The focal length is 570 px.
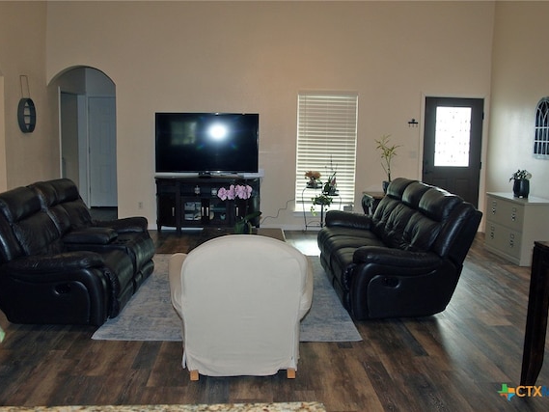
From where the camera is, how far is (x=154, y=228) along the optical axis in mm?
8945

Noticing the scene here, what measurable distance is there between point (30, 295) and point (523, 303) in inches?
168

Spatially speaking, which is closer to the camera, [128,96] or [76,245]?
[76,245]

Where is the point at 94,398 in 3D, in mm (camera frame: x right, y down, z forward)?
(-1038, 1105, 3285)

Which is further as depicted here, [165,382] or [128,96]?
[128,96]

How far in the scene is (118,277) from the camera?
14.8 feet

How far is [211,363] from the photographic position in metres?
3.42

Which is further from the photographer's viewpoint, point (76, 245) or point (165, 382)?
point (76, 245)

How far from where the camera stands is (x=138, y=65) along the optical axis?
8663 mm

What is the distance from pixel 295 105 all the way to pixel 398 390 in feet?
19.6

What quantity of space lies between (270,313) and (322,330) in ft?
4.14

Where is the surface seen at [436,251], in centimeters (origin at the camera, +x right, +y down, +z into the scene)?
(129, 36, 454)

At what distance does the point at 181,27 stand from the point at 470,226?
229 inches

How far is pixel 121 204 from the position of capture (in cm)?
896

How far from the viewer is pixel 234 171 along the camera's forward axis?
28.6ft

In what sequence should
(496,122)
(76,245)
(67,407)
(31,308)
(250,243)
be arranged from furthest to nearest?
(496,122), (76,245), (31,308), (250,243), (67,407)

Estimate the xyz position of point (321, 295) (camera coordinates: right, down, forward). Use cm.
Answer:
(44, 84, 538)

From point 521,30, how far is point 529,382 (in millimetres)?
5868

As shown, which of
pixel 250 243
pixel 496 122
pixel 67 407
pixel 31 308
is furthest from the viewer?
pixel 496 122

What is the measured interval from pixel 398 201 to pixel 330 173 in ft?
10.2

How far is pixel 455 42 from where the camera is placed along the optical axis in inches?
346

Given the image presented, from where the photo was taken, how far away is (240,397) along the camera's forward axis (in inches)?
131

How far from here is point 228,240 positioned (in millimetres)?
3132
